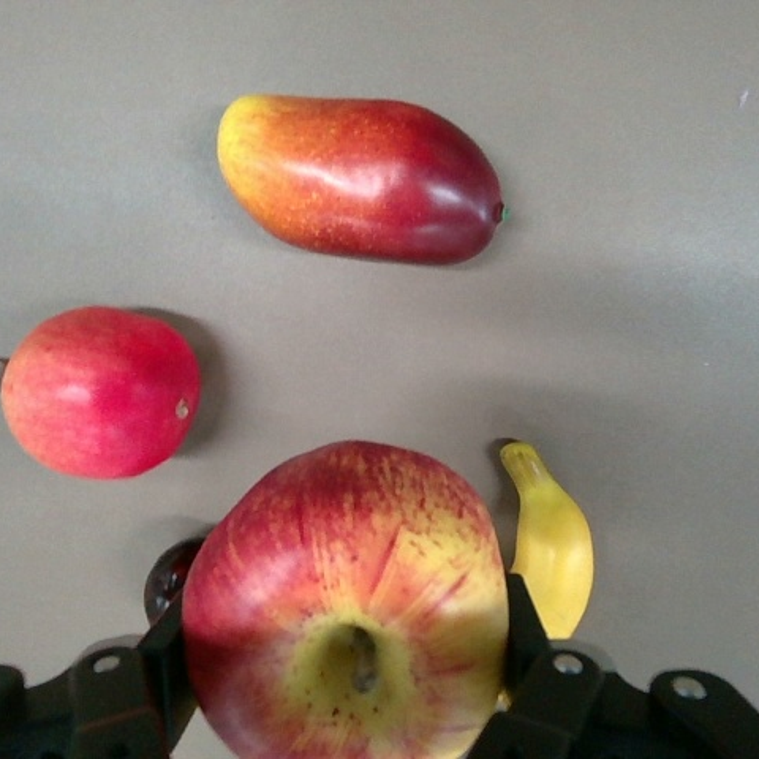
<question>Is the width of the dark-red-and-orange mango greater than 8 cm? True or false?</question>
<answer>False</answer>
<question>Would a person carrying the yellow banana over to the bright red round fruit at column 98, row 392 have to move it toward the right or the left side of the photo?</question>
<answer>left</answer>
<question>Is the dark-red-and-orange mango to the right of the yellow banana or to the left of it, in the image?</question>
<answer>left</answer>
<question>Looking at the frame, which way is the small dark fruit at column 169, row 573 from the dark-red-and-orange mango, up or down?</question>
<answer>down</answer>
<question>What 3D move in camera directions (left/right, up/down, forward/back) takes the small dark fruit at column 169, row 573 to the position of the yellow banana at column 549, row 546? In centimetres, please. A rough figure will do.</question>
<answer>18 right, 1 up, 1 forward</answer>
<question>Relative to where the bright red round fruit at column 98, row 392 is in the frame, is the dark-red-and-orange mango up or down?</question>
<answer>up</answer>
